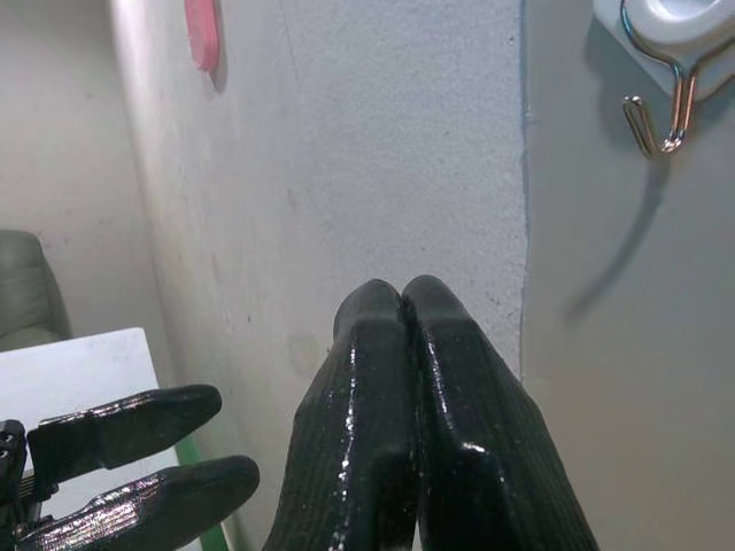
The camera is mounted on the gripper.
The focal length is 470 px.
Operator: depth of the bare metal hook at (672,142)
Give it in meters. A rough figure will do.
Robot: 0.11 meters
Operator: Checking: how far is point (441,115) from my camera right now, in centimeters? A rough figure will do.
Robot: 19 centimeters
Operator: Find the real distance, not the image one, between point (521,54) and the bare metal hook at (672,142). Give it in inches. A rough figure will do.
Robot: 2 inches
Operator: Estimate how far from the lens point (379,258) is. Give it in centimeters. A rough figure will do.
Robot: 25 centimeters
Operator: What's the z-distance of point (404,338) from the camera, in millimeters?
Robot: 73 millimeters
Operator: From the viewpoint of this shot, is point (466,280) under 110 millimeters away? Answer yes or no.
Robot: no
